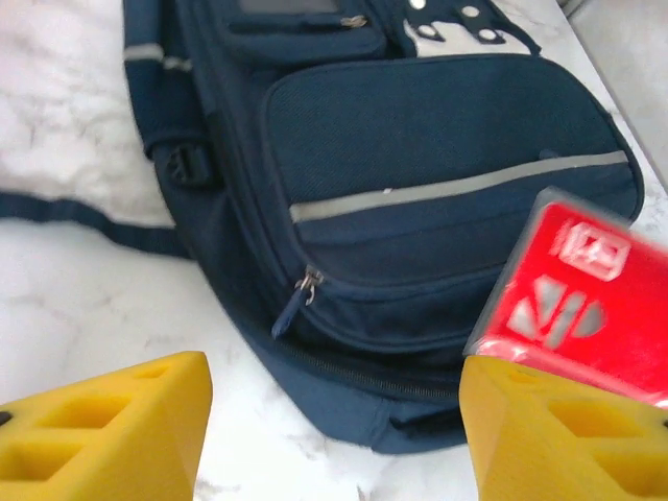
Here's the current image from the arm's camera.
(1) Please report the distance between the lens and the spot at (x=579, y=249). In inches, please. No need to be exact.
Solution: 7 inches
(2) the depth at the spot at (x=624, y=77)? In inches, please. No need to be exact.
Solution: 23 inches
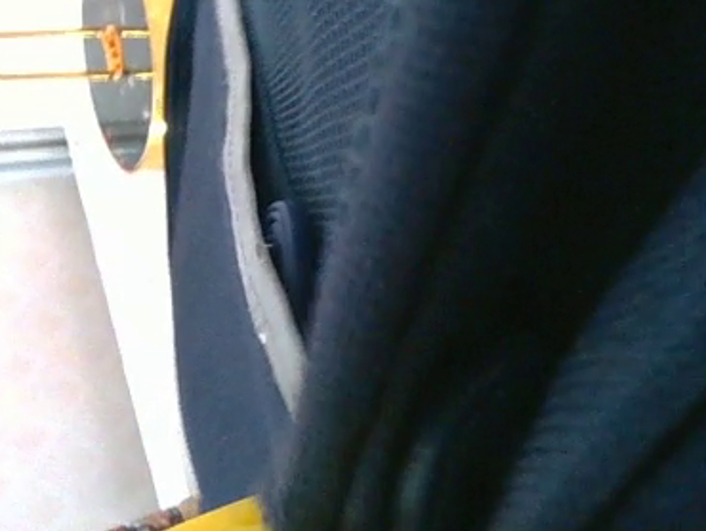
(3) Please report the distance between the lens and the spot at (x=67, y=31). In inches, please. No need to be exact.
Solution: 19 inches
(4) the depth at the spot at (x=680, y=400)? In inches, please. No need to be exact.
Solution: 2 inches
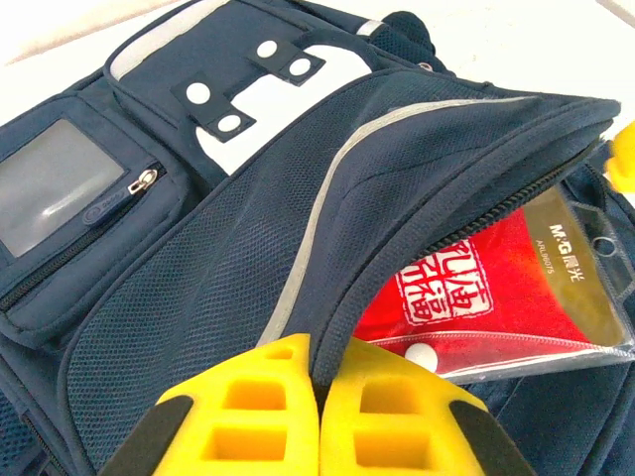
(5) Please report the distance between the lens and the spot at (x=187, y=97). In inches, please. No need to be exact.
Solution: 10 inches
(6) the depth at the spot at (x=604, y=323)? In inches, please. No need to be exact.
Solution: 6 inches
